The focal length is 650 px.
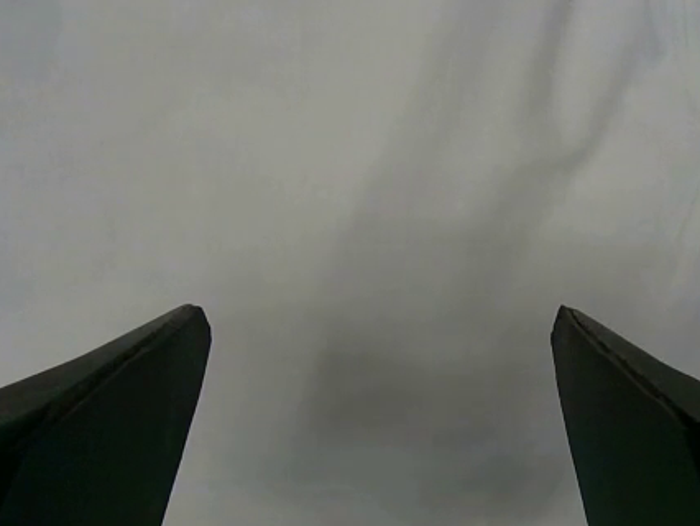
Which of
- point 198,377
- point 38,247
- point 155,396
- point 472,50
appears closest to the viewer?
point 155,396

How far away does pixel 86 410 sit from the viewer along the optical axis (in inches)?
3.85

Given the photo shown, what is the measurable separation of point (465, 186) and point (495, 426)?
0.090 metres

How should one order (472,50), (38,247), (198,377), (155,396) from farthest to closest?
1. (38,247)
2. (472,50)
3. (198,377)
4. (155,396)

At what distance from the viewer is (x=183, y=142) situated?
0.230 meters

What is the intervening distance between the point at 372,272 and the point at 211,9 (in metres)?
0.105

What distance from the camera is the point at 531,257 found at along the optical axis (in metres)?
0.225

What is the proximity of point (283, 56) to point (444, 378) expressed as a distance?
128mm

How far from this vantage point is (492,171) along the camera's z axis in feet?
0.725

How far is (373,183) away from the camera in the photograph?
226mm

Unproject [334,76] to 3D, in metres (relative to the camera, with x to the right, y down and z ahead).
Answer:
(-0.005, -0.064, 0.221)

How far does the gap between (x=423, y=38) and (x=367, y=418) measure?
0.138 meters

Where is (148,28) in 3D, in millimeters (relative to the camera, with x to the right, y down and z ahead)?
(-68, -80, 224)

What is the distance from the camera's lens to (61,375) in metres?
0.105

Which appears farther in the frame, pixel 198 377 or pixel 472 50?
pixel 472 50

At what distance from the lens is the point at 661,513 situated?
86 millimetres

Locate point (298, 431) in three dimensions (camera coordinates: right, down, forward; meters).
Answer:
(-0.019, 0.063, 0.246)

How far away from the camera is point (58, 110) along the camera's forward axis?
0.233 metres

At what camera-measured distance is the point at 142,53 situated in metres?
0.226

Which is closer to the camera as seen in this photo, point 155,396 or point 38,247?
point 155,396

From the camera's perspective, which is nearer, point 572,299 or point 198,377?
point 198,377

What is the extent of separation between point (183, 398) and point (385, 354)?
0.357ft

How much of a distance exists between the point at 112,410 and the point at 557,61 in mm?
177
